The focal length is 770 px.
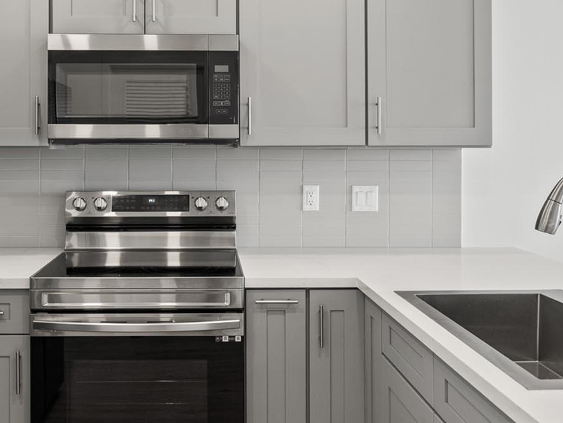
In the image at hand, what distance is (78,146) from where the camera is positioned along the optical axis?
3019mm

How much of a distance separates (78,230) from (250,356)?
0.89 m

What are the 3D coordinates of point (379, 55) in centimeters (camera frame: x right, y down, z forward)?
(37, -61, 301)

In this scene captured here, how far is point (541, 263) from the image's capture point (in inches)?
121

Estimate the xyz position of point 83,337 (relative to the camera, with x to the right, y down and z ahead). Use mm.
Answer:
(-673, 422, 2621)

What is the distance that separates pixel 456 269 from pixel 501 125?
86cm

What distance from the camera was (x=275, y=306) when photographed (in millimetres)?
2766

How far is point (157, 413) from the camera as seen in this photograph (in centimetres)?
267

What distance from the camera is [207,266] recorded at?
115 inches

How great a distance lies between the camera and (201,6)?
2.91m

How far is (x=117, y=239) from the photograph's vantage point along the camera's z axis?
123 inches

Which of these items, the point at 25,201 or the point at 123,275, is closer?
the point at 123,275

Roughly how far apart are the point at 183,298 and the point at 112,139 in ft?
2.17

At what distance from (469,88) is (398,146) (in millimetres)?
357

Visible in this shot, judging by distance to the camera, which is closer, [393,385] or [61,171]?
[393,385]

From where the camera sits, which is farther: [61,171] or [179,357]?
[61,171]

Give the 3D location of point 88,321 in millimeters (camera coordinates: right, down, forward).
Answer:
(-656, 367, 2611)

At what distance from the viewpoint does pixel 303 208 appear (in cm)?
332

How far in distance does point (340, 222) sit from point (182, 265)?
2.45 feet

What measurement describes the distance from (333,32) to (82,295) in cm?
136

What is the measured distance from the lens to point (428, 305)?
2.37 metres
